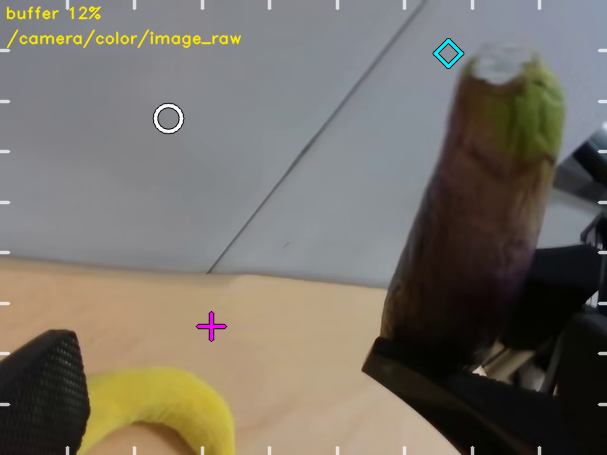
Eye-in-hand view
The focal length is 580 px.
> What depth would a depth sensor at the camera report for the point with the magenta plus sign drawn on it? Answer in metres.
0.611 meters
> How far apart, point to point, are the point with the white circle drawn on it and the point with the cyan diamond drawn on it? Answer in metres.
0.267 meters
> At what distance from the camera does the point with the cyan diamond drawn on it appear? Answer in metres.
0.548 meters
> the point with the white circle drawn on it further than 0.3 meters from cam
yes
